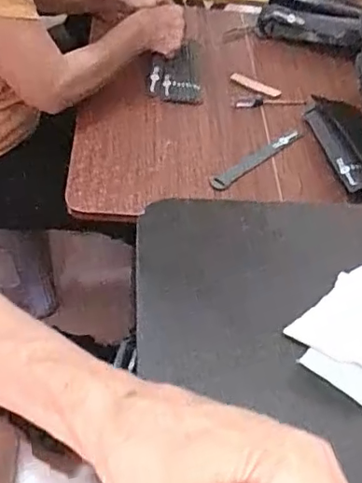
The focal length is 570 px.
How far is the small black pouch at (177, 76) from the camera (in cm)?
90.6
